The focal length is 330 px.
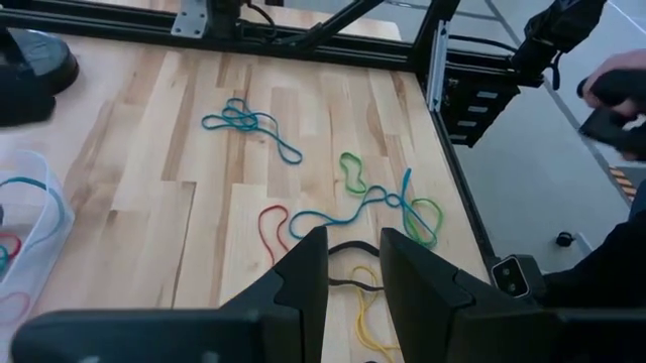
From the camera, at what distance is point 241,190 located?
0.41 meters

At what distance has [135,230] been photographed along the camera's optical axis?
35.7 cm

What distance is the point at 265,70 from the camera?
21.81 inches

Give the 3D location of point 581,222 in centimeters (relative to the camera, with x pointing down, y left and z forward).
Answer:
(18.6, -126.4, 159.6)

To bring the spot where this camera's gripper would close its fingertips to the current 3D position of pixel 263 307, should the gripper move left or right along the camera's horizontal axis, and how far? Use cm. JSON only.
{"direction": "left", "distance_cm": 2.1}

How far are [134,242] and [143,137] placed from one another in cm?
15.3

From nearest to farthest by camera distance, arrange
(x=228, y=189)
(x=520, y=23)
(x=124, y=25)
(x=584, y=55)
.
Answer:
(x=228, y=189), (x=124, y=25), (x=584, y=55), (x=520, y=23)

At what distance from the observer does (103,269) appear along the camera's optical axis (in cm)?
32.8

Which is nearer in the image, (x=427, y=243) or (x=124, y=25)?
(x=427, y=243)

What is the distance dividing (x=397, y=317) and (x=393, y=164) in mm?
406

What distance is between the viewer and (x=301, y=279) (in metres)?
0.07

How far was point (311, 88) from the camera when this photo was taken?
1.801 feet

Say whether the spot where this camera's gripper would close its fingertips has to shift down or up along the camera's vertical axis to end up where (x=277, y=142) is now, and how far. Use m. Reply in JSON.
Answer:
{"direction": "up", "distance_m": 0.079}

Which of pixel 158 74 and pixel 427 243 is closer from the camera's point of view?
pixel 427 243

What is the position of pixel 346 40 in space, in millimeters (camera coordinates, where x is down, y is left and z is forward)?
(-271, -39, 614)

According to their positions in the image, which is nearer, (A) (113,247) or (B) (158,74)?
(A) (113,247)

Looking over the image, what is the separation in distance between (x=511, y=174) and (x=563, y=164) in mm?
395

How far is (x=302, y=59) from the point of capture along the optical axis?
588 mm

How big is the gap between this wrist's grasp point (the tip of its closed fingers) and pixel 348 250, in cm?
28.6

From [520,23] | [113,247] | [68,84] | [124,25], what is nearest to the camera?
[113,247]

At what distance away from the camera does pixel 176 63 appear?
52.6cm

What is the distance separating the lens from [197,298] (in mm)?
328

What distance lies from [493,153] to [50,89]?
184.8 cm

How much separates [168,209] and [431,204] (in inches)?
13.27

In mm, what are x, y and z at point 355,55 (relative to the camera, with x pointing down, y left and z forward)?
(-236, -55, 597)

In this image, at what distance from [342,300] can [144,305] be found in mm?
199

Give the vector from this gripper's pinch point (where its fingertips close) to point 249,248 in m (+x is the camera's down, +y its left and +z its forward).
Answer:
(0.053, 0.096, 0.260)
